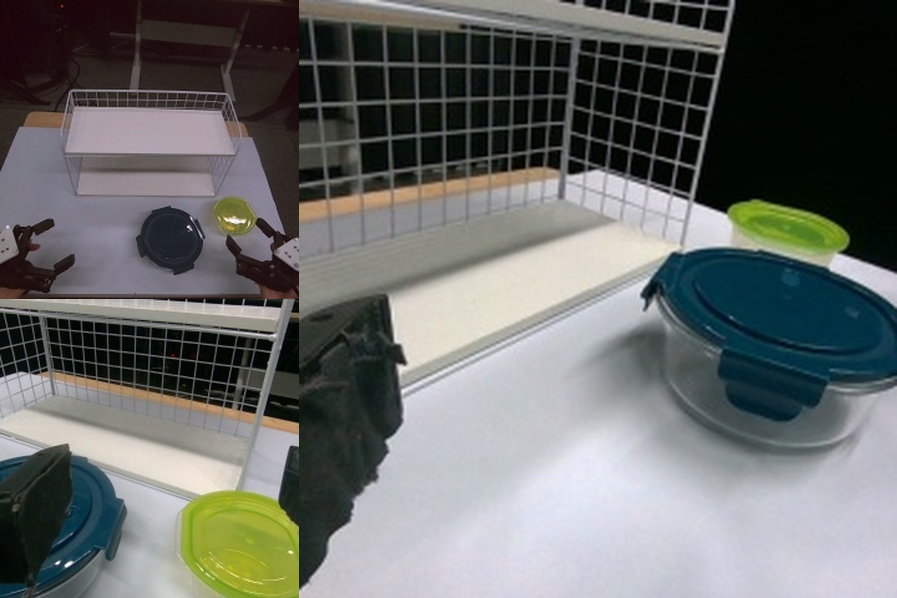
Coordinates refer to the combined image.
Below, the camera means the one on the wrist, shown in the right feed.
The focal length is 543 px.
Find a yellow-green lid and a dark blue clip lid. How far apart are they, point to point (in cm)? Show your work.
Yellow-green lid: at (791, 230), depth ≈ 47.0 cm
Dark blue clip lid: at (786, 337), depth ≈ 26.8 cm
Offset across the image ≈ 10.5 cm
Depth offset = 47.0 − 26.8 = 20.2 cm
Total distance = √(offset across the image² + depth offset²) = √(10.5² + 20.2²) = 22.8 cm
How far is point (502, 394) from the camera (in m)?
0.307
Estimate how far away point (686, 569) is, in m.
0.225
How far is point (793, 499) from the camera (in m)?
0.269
